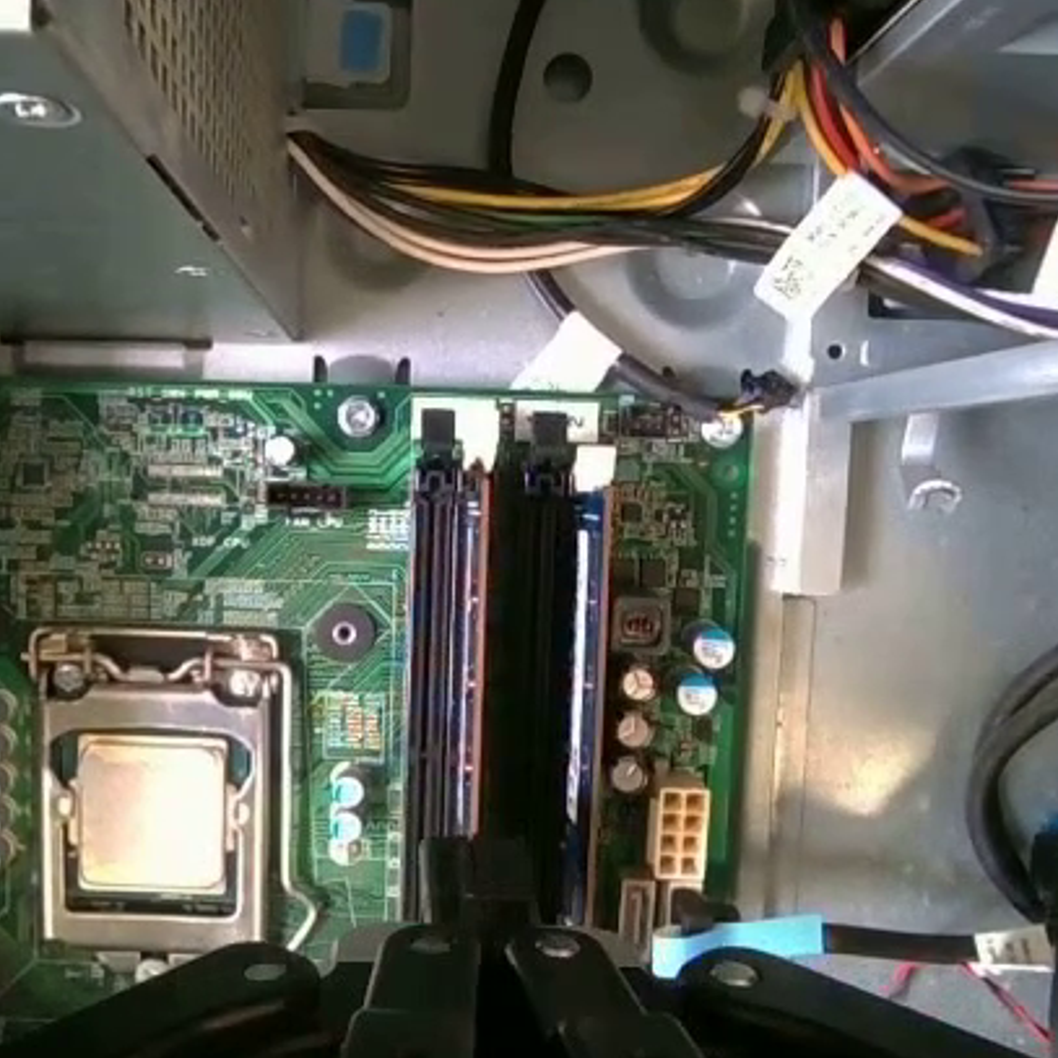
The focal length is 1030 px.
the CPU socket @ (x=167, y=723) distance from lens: 21 centimeters
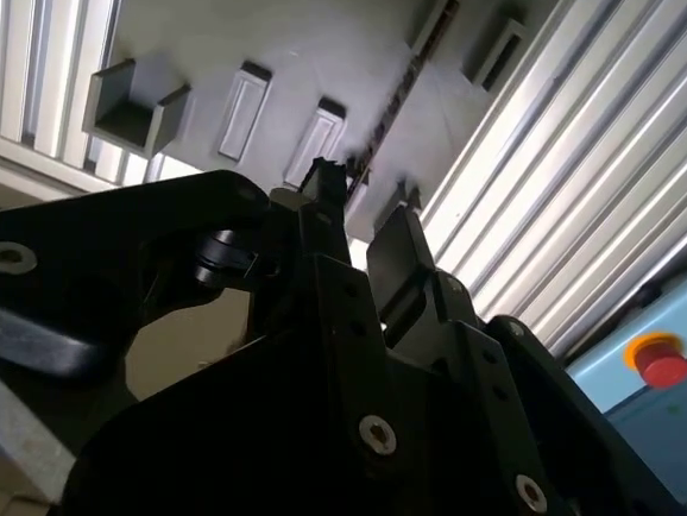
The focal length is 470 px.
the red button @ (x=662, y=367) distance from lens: 30 centimeters
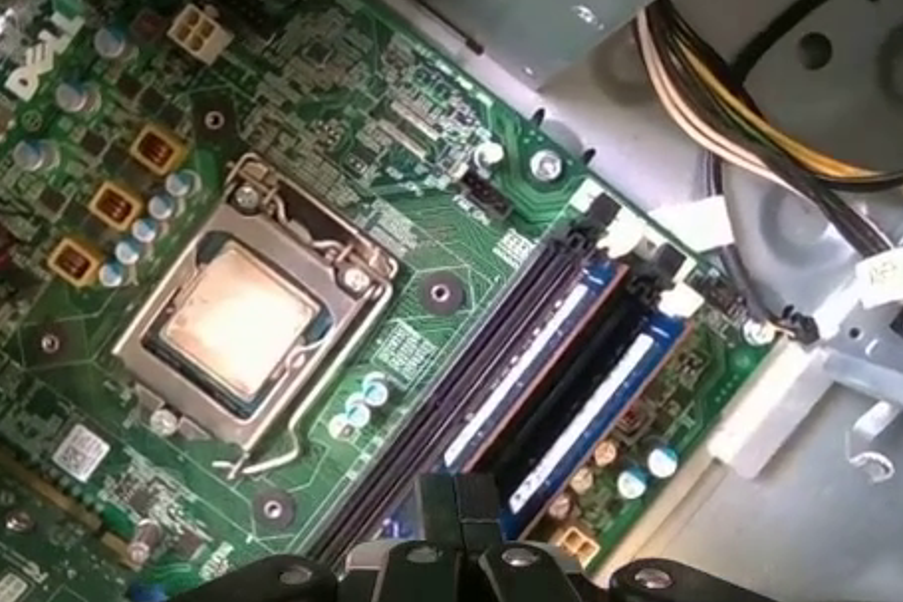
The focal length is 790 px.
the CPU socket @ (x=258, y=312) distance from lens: 21 centimeters
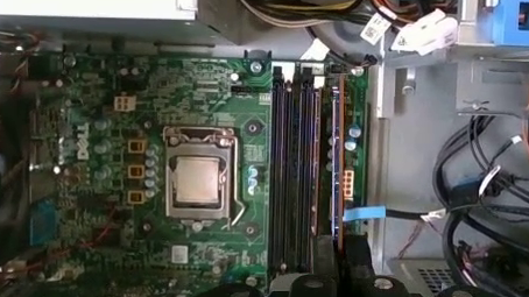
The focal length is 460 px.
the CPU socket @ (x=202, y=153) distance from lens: 33 centimeters
